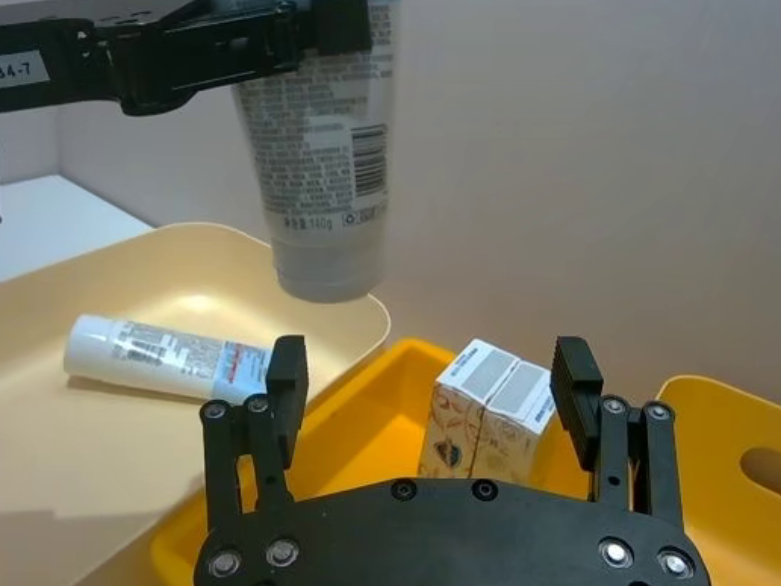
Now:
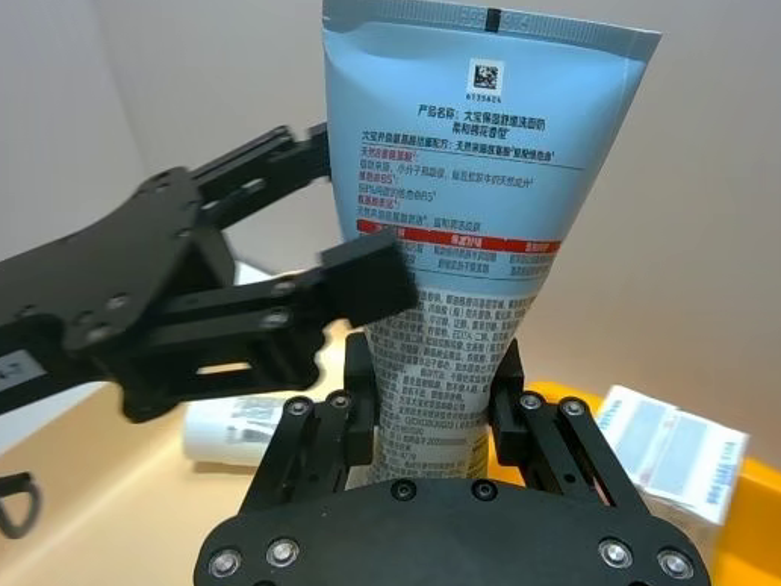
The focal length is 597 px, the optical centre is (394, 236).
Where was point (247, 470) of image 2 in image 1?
[126, 390]
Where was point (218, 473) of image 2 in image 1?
[94, 391]
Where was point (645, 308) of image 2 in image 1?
[508, 287]
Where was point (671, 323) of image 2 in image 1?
[526, 301]
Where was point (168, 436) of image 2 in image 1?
[49, 350]
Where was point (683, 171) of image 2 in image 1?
[553, 172]
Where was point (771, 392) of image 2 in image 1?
hidden
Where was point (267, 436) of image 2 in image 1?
[154, 357]
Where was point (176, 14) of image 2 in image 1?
out of view
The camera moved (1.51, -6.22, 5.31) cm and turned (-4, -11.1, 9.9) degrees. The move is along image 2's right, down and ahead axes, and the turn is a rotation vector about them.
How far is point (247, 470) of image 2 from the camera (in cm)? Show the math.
Match in image 1: (126, 390)
Lens distortion: small
Corrected for the turn = (126, 390) rotated by (4, 11.1, -9.9) degrees = (282, 369)
Shift in y = 369 - 470 = -101 px
Pixels from centre = 369 - 236 = 133 px
Depth = (focal length × move down - pixels from centre × move ahead) / shift = (597 × (-6.22) - 133 × 5.31) / (-101) = (-3713.34 - 706.23) / (-101) = -4419.57 / (-101) = 43.8 cm
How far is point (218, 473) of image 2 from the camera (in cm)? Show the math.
Match in image 1: (94, 391)
Lens distortion: small
Corrected for the turn = (94, 391) rotated by (4, 11.1, -9.9) degrees = (255, 374)
Shift in y = 374 - 473 = -99 px
Pixels from centre = 374 - 236 = 138 px
Depth = (focal length × move down - pixels from centre × move ahead) / shift = (597 × (-6.22) - 138 × 5.31) / (-99) = (-3713.34 - 732.78) / (-99) = -4446.12 / (-99) = 44.9 cm
